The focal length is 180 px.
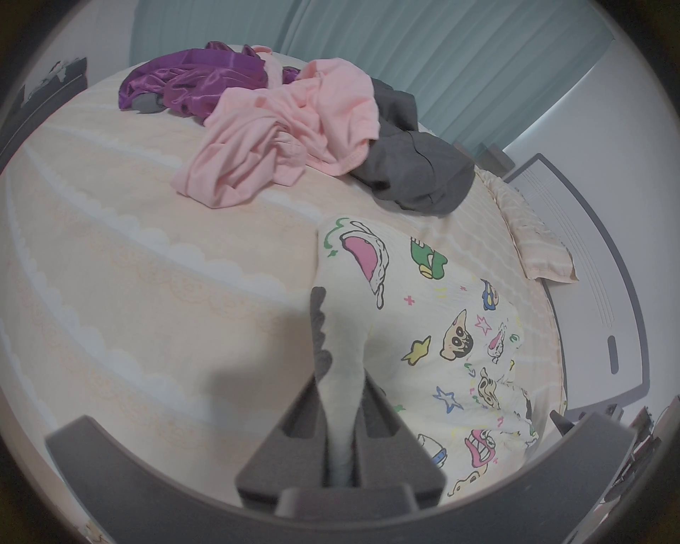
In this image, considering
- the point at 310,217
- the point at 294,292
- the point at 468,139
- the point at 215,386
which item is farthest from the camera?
the point at 468,139

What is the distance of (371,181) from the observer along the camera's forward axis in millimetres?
190

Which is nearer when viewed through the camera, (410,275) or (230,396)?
(230,396)

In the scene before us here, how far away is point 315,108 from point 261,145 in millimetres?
83

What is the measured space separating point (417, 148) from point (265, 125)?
15.6 cm

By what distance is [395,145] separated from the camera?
16.5cm

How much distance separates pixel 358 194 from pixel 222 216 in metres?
0.140

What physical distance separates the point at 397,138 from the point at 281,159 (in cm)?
12.6

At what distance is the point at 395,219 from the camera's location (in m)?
0.209

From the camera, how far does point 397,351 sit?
108mm

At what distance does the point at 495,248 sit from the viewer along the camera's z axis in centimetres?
37.0

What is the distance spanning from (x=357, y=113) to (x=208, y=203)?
0.525 feet

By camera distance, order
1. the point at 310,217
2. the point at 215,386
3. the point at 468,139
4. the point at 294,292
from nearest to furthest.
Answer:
the point at 215,386 < the point at 294,292 < the point at 310,217 < the point at 468,139

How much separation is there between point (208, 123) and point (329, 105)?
5.11 inches

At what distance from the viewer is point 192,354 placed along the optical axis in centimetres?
7.8

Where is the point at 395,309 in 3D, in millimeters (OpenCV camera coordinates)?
(35, 24, 114)

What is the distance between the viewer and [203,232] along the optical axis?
108mm

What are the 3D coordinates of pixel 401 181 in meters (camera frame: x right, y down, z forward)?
(0.064, -0.094, 0.172)

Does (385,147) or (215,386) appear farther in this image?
(385,147)

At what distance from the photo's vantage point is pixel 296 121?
0.150 meters

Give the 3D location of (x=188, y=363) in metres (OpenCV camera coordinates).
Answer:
(-0.082, 0.049, 0.075)

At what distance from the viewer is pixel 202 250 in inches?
4.08

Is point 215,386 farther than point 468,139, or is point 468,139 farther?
point 468,139
